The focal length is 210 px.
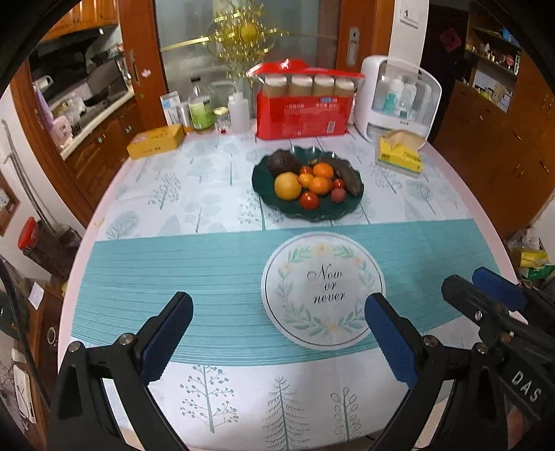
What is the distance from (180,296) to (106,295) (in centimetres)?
33.8

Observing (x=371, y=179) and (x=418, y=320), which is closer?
(x=418, y=320)

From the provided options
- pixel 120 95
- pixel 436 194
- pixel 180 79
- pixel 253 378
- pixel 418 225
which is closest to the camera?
pixel 253 378

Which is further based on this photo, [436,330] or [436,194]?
[436,194]

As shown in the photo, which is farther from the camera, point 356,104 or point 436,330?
point 356,104

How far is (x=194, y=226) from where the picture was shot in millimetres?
389

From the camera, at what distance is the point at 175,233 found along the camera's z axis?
1.239ft

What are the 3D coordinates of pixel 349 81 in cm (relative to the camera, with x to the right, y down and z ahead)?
(20.7, -43.4, 46.0)

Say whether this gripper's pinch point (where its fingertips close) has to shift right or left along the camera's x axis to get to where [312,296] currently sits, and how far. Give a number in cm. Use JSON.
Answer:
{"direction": "right", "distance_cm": 5.5}

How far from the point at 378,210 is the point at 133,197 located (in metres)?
0.58

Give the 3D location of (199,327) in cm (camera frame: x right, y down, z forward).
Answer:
(-11.3, 13.6, 27.8)

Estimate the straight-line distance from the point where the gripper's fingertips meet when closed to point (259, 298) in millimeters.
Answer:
189

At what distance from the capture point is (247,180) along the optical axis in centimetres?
46.5

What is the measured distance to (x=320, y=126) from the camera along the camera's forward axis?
556 millimetres

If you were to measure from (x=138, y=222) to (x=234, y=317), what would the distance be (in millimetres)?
300

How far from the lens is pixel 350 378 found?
23.4 centimetres

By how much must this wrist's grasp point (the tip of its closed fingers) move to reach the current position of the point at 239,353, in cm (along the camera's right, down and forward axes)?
(-5.0, 12.8, 12.8)

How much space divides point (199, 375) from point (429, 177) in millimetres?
723

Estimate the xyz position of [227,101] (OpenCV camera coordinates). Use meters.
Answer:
(-0.155, -0.429, 0.576)

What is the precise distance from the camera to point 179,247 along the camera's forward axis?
0.36m

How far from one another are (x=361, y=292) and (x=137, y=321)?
1.205ft

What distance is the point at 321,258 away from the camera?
35.0 cm

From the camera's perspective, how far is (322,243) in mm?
367

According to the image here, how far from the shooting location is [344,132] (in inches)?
23.67

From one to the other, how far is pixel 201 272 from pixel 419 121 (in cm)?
73.1

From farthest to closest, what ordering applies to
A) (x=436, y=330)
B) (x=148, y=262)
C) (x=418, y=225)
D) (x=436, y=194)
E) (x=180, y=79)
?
(x=180, y=79) → (x=436, y=194) → (x=418, y=225) → (x=148, y=262) → (x=436, y=330)

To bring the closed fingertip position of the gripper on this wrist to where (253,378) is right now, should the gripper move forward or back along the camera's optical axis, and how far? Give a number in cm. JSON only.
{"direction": "forward", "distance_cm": 10.8}
